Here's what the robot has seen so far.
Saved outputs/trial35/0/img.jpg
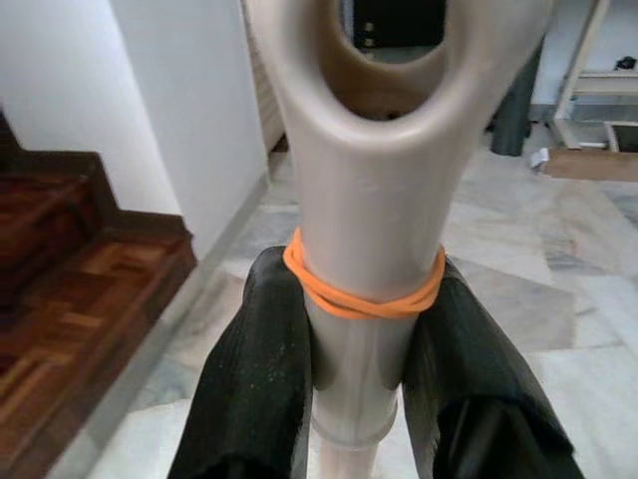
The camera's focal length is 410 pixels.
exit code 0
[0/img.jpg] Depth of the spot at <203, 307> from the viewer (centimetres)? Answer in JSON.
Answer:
{"estimate_cm": 111.9}
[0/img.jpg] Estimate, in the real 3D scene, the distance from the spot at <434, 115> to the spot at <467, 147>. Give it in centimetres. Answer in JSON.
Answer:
{"estimate_cm": 1.1}
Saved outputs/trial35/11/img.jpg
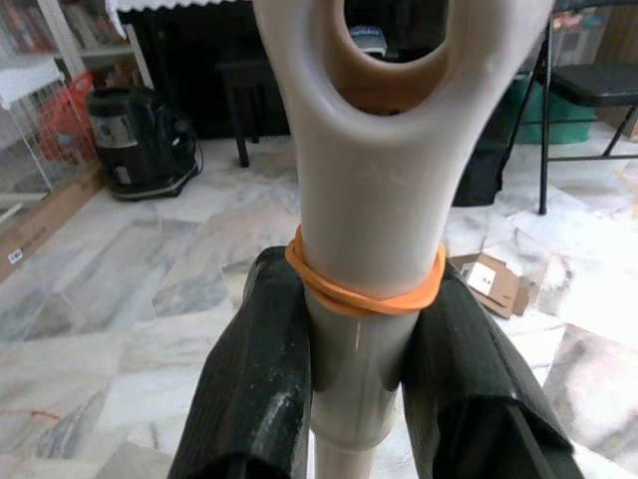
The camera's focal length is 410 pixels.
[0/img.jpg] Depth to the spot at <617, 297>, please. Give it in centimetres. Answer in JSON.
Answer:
{"estimate_cm": 104.9}
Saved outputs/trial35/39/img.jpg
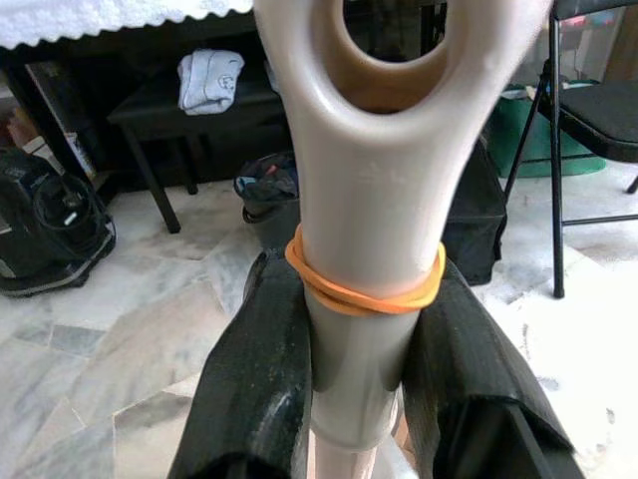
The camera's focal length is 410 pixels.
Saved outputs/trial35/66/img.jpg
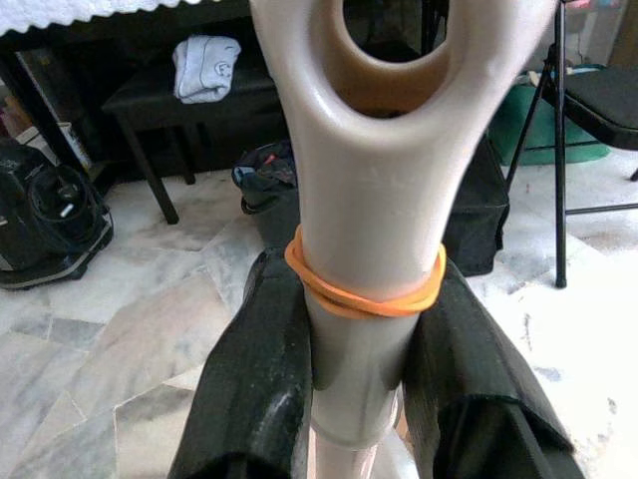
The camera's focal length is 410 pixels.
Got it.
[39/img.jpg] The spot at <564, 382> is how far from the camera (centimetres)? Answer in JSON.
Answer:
{"estimate_cm": 83.6}
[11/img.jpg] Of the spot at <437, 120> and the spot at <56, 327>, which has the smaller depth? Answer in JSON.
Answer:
{"estimate": "spot at <437, 120>"}
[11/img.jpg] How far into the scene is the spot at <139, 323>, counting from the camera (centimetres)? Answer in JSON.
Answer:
{"estimate_cm": 110.8}
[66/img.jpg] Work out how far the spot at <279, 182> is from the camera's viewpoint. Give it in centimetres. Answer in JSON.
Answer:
{"estimate_cm": 101.8}
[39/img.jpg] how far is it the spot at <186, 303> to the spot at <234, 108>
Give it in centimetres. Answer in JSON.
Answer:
{"estimate_cm": 55.1}
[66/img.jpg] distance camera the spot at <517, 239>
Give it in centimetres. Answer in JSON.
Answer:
{"estimate_cm": 113.8}
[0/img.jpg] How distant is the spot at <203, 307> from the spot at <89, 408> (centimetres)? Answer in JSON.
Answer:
{"estimate_cm": 38.0}
